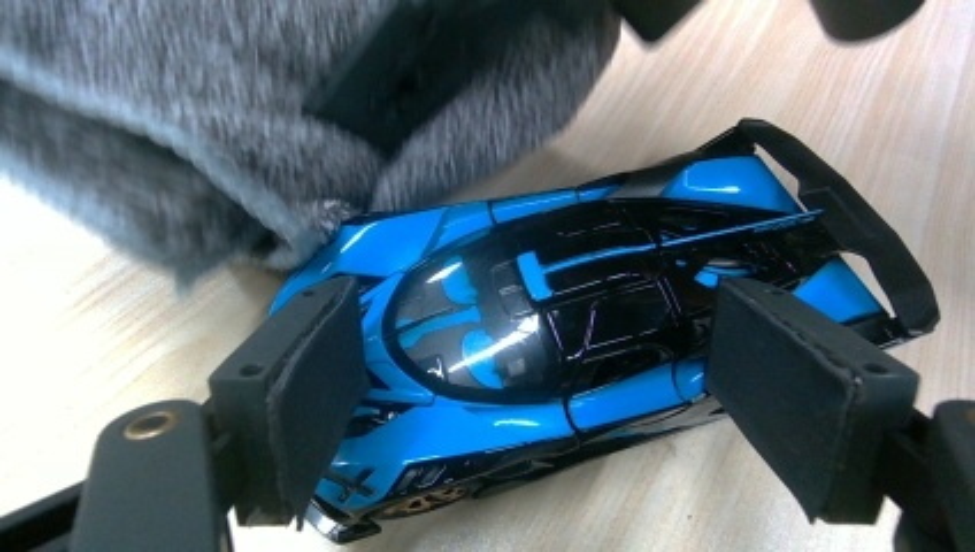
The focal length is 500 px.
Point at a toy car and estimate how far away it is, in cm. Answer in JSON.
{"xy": [536, 302], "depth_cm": 10.2}
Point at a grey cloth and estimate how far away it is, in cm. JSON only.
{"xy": [159, 139], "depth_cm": 10.0}
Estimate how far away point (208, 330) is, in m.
0.129
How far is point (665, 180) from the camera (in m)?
0.129
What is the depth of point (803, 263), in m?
0.118
